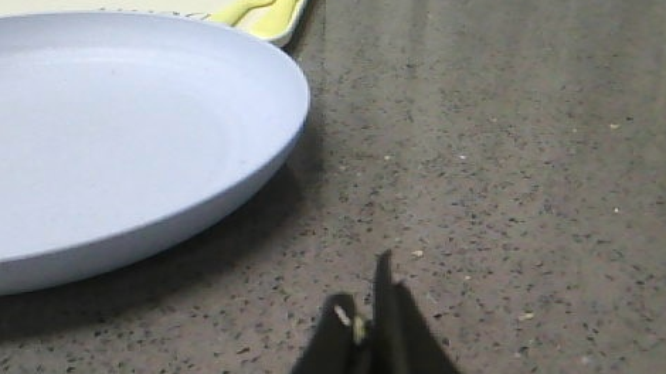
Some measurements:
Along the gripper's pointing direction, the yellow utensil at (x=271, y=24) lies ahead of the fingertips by thirty-five centimetres.
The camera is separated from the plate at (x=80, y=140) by thirty-one centimetres.
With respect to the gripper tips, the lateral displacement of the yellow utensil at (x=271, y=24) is six centimetres to the left.
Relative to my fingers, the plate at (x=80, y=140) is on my left.
